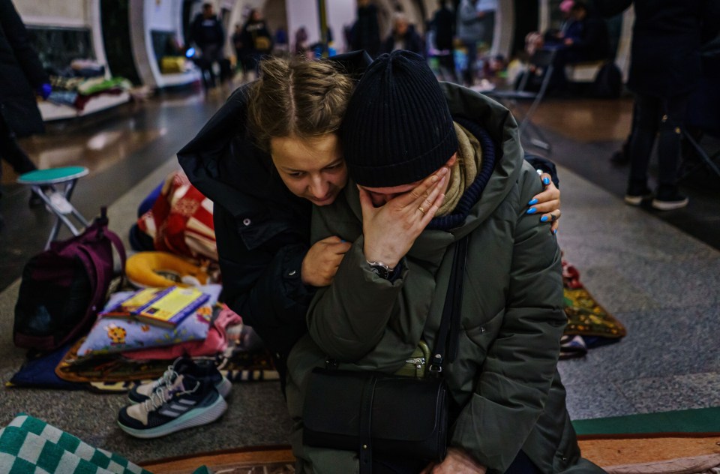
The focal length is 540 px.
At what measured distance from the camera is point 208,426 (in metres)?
2.01

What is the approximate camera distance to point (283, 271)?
1.40 m

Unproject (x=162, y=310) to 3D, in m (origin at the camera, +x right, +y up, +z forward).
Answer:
(-0.86, -0.32, 2.35)

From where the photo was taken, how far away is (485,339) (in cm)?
134

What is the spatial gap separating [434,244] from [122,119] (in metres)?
9.98

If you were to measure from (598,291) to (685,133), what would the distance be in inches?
65.4

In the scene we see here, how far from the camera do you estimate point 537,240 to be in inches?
51.6

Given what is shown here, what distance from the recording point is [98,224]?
2.76 metres

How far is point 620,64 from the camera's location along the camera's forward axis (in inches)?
377

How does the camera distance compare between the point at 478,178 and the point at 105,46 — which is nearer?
the point at 478,178

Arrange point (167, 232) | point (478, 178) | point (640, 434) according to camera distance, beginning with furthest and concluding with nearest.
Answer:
point (167, 232) > point (640, 434) > point (478, 178)

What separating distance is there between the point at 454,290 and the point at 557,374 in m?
0.44

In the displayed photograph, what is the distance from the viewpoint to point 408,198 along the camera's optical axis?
3.85 ft

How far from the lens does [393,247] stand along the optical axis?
3.84ft

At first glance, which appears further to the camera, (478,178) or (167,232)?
(167,232)

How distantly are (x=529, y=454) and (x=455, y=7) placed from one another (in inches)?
788

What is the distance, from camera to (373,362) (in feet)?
4.28

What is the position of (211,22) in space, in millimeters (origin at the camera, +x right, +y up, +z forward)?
(-3421, 4920, 12367)

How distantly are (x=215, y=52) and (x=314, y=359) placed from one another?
42.6 feet

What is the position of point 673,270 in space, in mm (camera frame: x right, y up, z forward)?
(1709, -182, 2938)

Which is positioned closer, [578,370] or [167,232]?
[578,370]

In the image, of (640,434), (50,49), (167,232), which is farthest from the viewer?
(50,49)

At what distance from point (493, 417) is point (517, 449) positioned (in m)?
0.09
